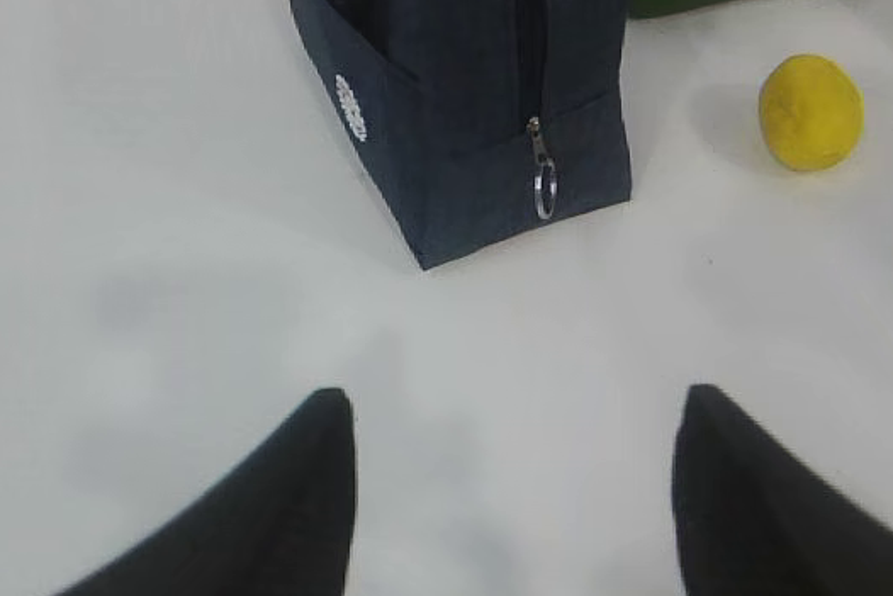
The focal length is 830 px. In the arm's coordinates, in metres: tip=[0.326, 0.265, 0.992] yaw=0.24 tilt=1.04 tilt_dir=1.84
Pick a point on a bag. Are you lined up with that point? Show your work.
Bag: at (449, 34)
Where the gripper would land if lowered vertically: below the picture
Offset right in the picture ≈ -0.025 m
Offset up in the picture ≈ 0.195 m
Picture right, in the arm's axes = (cos(yaw), sin(yaw)) = (cos(0.24), sin(0.24)) = (0.971, 0.238)
Picture up, in the arm's axes = (-sin(yaw), cos(yaw)) = (-0.238, 0.971)
Move = offset right × picture right + offset up × picture up = -0.025 × (0.971, 0.238) + 0.195 × (-0.238, 0.971) = (-0.071, 0.183) m
Target = tip + move = (0.326, 0.265) + (-0.071, 0.183) = (0.255, 0.448) m
Distance to move = √((-0.071)² + 0.183²) = 0.196 m
Lined up (within 0.02 m)? 0.196 ≥ 0.02, so no
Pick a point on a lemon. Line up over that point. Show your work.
Lemon: at (812, 111)
Where the gripper would land if lowered vertically: below the picture
Offset right in the picture ≈ 0.148 m
Offset up in the picture ≈ 0.262 m
Picture right, in the arm's axes = (cos(yaw), sin(yaw)) = (cos(0.24), sin(0.24)) = (0.971, 0.238)
Picture up, in the arm's axes = (-sin(yaw), cos(yaw)) = (-0.238, 0.971)
Move = offset right × picture right + offset up × picture up = 0.148 × (0.971, 0.238) + 0.262 × (-0.238, 0.971) = (0.081, 0.290) m
Target = tip + move = (0.326, 0.265) + (0.081, 0.290) = (0.407, 0.555) m
Distance to move = √(0.081² + 0.290²) = 0.301 m
Lined up before the move (within 0.02 m)? 0.301 ≥ 0.02, so no
